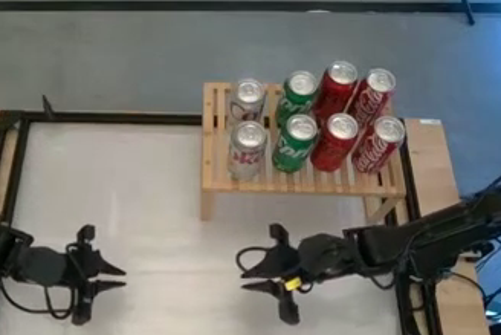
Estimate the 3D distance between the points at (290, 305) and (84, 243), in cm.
37.2
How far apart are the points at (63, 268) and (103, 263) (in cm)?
8.1
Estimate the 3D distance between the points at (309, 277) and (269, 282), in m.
0.070
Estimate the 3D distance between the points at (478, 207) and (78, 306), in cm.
65.9
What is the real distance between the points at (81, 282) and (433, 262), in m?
0.638
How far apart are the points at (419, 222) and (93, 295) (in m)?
0.568
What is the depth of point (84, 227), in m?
0.923
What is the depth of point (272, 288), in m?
0.865
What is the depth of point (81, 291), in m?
0.891
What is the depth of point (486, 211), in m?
0.694
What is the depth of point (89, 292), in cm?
88.1
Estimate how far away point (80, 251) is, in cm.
85.3
